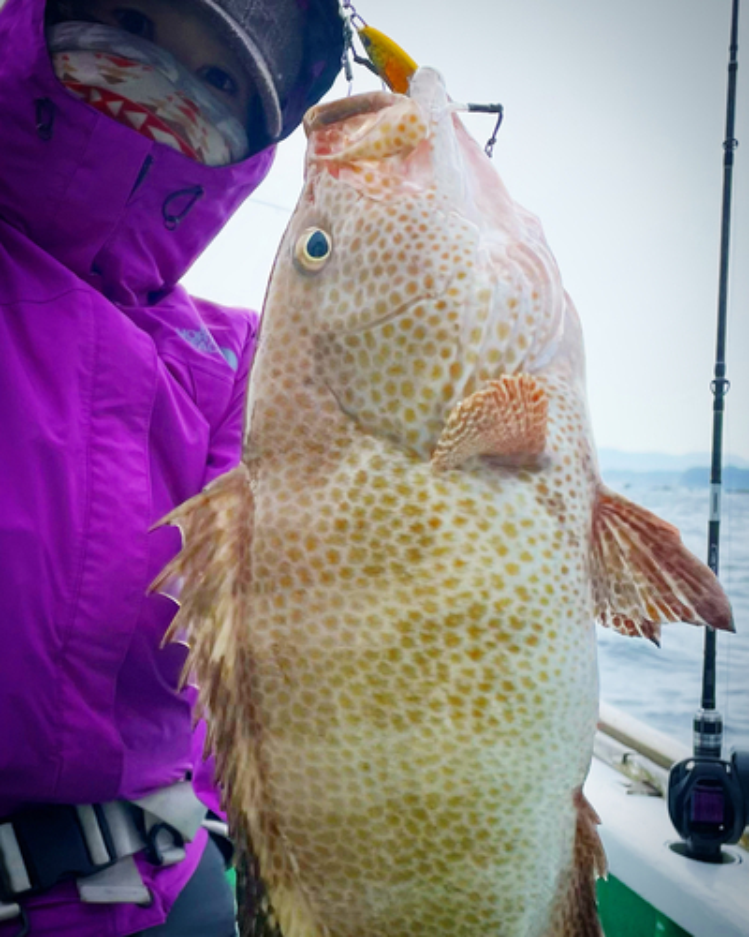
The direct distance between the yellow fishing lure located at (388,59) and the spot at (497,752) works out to 52.9 cm.
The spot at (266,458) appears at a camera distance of 99.0 cm.
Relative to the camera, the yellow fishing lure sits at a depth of 96.6 cm.
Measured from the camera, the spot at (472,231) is 95.5 cm away.
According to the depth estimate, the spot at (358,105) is 98.0 cm from the camera.
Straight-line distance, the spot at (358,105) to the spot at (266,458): 28.4 cm.
